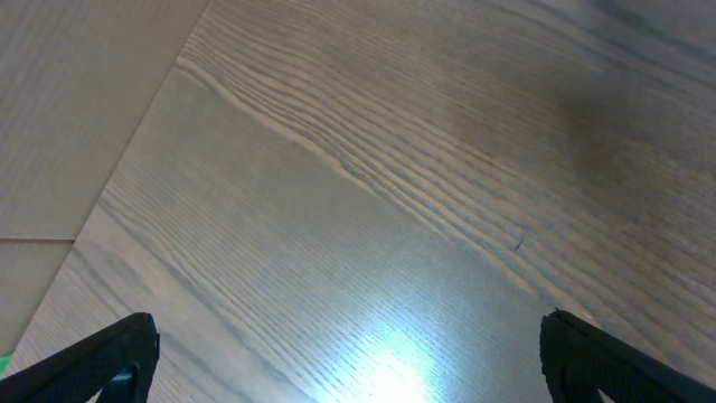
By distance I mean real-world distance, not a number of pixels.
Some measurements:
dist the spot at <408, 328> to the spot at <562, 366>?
9.9in
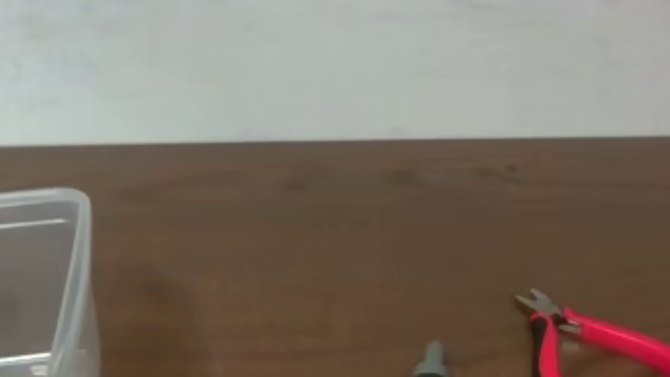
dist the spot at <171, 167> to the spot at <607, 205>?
14.2in
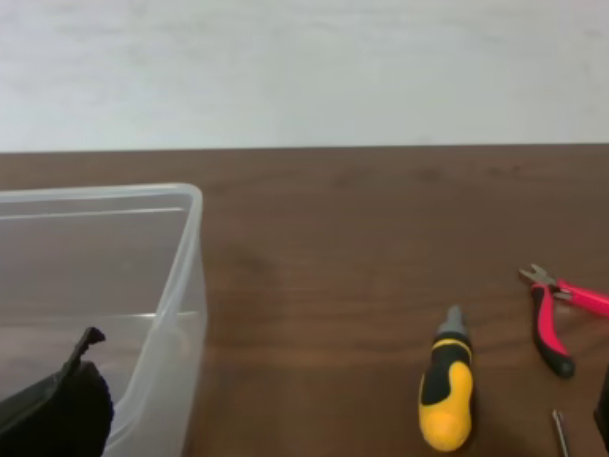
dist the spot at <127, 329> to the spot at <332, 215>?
8.1in
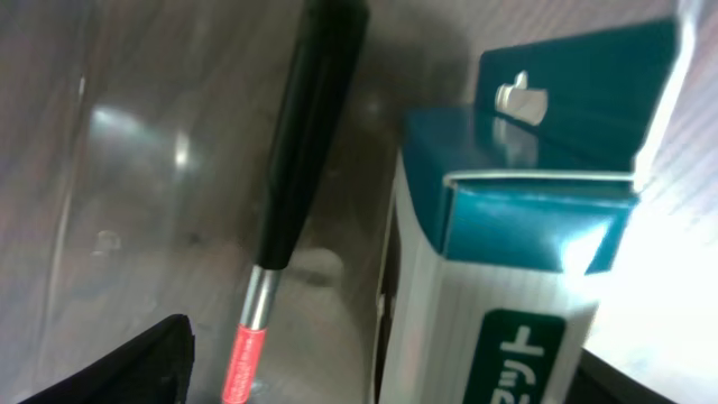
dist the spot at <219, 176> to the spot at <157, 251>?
1.5in
